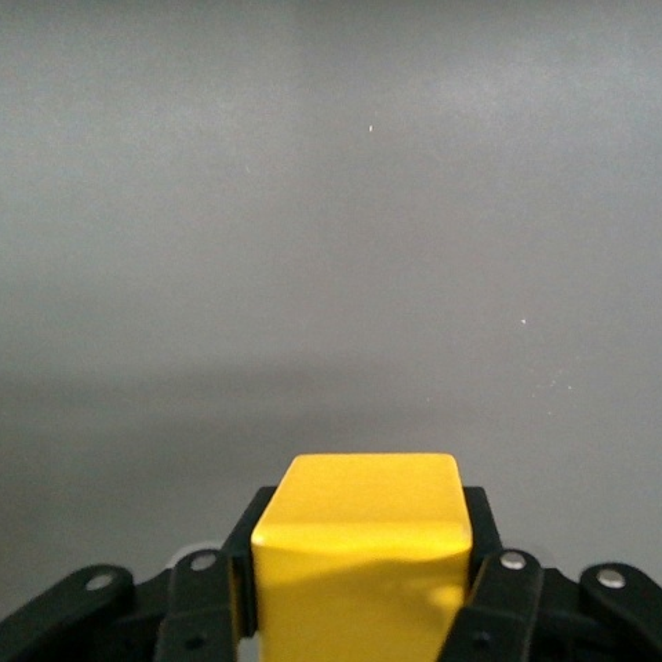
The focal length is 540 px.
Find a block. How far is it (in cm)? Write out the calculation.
Location: (360, 546)
Opposite edges: (253, 557), (470, 557)
Span in the image = 470 − 253 = 217 px
Physical span ≈ 4.8 cm
Depth = focal length × physical span / span in the image = 540 × 4.8 / 217 = 11.9 cm
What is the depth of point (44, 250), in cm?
52.3
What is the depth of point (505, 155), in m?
0.491
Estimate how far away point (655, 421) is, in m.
0.551
